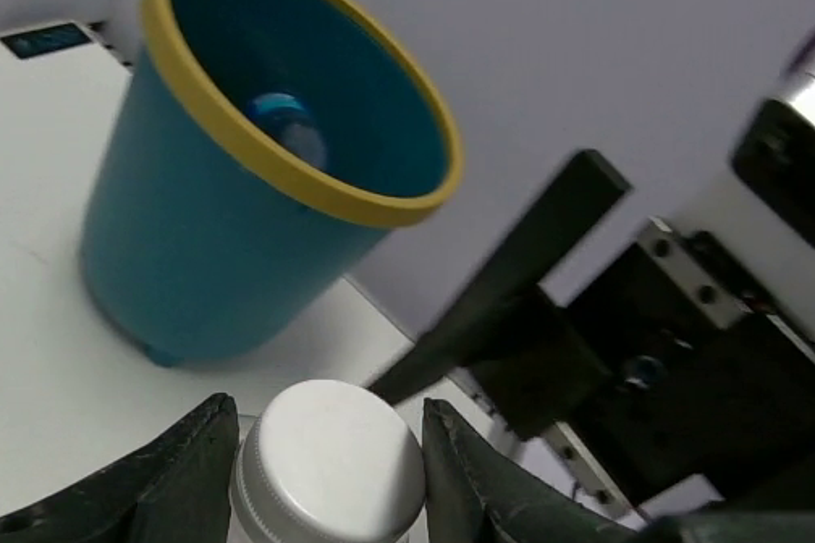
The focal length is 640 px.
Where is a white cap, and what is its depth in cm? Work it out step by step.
Pixel: (333, 464)
Edges: (256, 420), (397, 541)
Apparent span = sqrt((397 - 256)^2 + (541 - 420)^2) = 186 px
Physical span: about 4.0 cm
Depth = focal length * physical span / apparent span = 640 * 4.0 / 186 = 13.8 cm
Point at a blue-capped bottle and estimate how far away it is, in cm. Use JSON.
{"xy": [282, 117], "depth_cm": 49.2}
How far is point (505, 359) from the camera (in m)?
0.247
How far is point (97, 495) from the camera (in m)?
0.087
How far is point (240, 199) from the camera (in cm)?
39.4
